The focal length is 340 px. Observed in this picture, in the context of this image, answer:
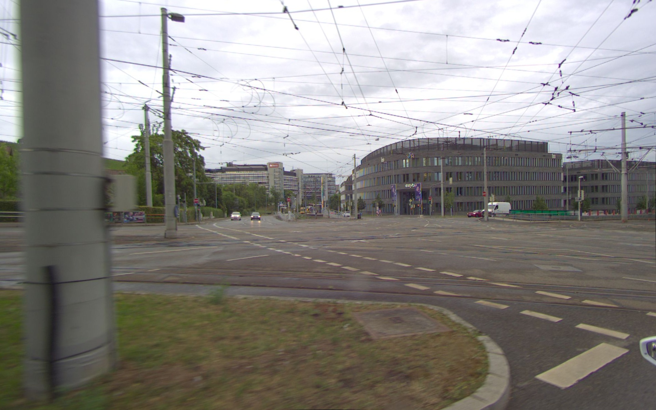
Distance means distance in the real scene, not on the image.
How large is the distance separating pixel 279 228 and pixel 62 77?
66.3ft

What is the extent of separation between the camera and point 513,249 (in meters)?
12.1

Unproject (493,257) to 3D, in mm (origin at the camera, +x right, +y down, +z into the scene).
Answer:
(4817, 1433, 9955)

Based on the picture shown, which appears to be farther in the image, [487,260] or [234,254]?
[234,254]

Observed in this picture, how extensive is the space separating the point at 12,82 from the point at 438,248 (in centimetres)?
1205

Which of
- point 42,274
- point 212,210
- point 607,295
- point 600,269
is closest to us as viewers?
point 607,295

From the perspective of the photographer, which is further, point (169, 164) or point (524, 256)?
point (169, 164)

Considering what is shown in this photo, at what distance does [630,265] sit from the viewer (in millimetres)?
9112

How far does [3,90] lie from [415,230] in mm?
19405

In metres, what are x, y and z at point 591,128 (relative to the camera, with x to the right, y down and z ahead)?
(19.34, -5.60, 24.95)

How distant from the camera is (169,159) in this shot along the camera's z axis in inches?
629

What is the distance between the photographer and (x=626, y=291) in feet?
20.1

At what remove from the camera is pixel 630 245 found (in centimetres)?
1358

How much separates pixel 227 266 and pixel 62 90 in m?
6.18

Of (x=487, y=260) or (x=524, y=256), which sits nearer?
(x=487, y=260)

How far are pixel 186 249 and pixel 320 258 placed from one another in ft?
16.0

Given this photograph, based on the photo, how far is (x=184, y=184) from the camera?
63.5m

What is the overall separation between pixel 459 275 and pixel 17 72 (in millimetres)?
7427

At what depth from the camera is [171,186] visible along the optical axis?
16.1 m

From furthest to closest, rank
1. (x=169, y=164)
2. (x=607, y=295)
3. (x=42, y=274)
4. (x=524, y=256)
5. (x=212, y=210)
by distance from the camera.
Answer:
(x=212, y=210) → (x=169, y=164) → (x=524, y=256) → (x=42, y=274) → (x=607, y=295)

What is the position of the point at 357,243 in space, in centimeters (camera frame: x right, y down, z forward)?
(110, 139, 1374)

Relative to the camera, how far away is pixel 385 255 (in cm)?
1023

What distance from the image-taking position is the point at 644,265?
8.89 meters
